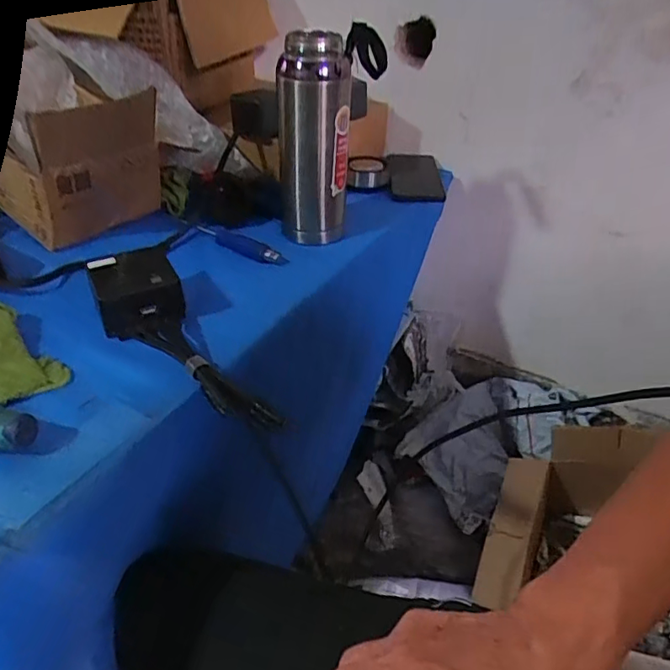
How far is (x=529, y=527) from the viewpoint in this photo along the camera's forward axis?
819mm

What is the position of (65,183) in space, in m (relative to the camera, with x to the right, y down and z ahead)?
(-0.293, -0.164, 0.592)

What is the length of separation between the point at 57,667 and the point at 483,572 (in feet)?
2.080

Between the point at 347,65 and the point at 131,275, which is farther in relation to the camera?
the point at 347,65

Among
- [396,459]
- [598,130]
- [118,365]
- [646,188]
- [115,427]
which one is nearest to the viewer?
[115,427]

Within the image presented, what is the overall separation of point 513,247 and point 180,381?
2.158 feet

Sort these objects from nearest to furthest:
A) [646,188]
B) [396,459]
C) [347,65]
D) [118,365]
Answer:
[118,365] → [347,65] → [646,188] → [396,459]

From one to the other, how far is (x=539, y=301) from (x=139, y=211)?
705 millimetres

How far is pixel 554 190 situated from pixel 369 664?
71.1 cm

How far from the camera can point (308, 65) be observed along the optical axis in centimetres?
55.9

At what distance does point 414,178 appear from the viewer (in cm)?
87.7

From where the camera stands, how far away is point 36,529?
13.66 inches

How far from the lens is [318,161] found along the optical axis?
609 millimetres

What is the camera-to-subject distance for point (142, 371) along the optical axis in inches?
18.33

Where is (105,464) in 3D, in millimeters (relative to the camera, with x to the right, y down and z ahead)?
(-166, 93, 393)

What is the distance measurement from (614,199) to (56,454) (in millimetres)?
807

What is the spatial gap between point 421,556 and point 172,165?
752mm

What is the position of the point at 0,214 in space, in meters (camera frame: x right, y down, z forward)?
(-0.410, -0.148, 0.668)

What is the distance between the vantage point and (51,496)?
362mm

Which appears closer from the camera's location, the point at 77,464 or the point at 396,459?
the point at 77,464

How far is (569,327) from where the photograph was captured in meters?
1.035

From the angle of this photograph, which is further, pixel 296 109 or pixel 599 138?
pixel 599 138

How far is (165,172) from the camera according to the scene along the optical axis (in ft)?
2.368
